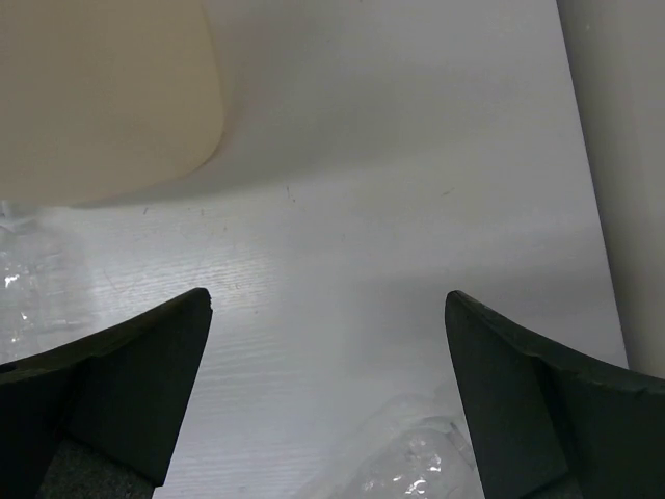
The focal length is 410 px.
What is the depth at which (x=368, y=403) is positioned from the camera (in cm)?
30.5

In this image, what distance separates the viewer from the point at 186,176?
324 mm

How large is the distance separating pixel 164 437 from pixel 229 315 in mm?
205

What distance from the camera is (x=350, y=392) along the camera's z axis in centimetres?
30.6

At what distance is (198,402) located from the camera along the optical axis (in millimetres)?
311

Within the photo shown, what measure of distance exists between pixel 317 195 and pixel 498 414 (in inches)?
9.49

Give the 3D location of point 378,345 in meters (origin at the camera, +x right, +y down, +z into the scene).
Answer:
(0.028, 0.075, 0.308)

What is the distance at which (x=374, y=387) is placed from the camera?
0.306 m

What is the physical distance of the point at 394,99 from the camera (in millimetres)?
321

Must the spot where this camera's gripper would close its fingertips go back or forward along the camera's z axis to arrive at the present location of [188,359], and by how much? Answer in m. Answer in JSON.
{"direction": "back", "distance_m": 0.019}

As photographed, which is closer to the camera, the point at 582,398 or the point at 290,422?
the point at 582,398

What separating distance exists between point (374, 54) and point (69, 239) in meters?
0.287

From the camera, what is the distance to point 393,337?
0.308m

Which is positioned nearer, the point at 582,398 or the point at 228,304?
the point at 582,398

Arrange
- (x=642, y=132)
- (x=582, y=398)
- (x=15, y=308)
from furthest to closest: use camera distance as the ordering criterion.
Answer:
(x=15, y=308) → (x=642, y=132) → (x=582, y=398)

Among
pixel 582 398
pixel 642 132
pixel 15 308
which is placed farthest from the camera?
pixel 15 308

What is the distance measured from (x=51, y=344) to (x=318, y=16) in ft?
1.112

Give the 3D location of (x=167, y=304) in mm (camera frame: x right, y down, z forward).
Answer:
(-54, 18, 127)

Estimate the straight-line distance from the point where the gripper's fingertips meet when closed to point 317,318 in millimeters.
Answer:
167

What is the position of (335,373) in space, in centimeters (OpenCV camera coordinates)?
(-0.5, 9.6, 30.8)

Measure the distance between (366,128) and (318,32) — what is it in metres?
0.089

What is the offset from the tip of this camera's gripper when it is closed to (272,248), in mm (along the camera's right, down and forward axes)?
(-48, -17, 168)

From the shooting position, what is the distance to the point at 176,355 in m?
0.120

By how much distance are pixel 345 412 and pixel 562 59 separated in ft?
1.056

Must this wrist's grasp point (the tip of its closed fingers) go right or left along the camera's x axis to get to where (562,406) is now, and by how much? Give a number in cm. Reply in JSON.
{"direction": "right", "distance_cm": 4.4}

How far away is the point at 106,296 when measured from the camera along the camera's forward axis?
32.0 centimetres
